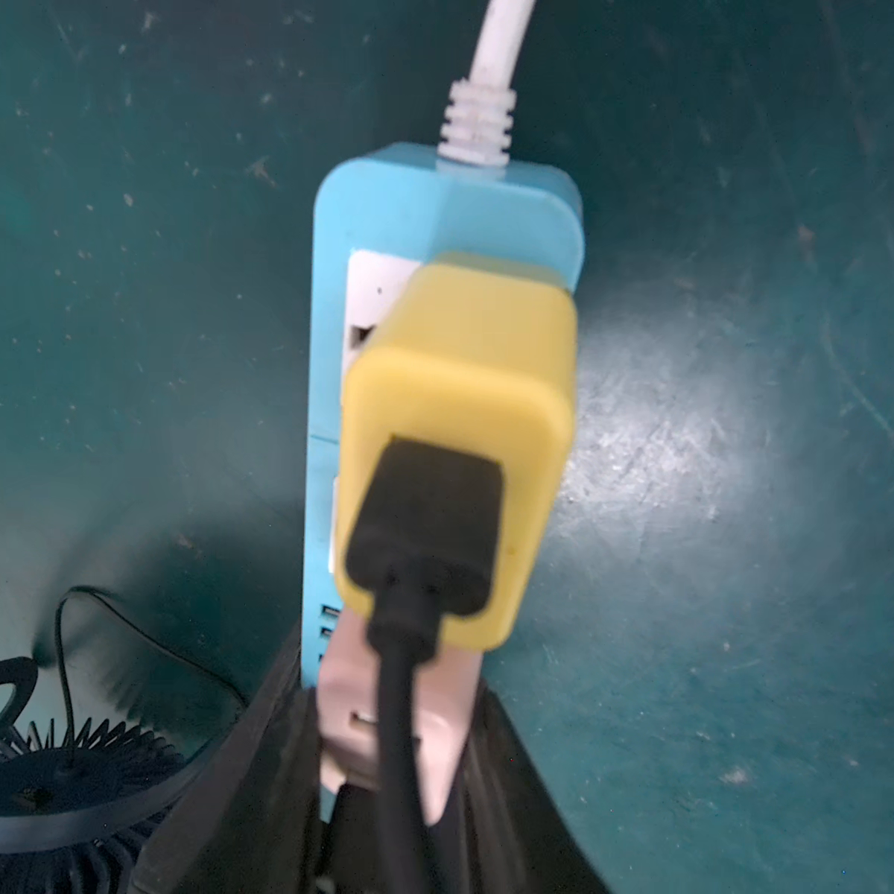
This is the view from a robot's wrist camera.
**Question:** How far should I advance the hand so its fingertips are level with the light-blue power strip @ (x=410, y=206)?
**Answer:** 3.0 cm

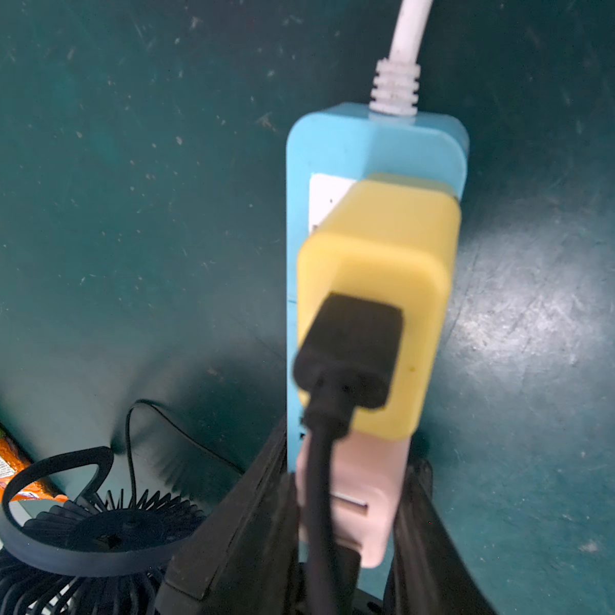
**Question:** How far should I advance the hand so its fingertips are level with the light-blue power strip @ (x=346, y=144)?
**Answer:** 2.9 cm

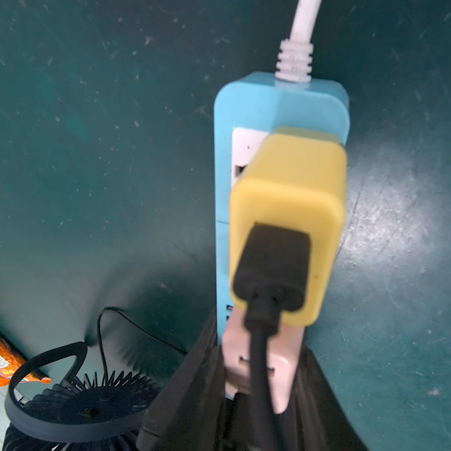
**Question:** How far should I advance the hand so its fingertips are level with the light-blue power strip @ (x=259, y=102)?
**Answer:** 3.0 cm

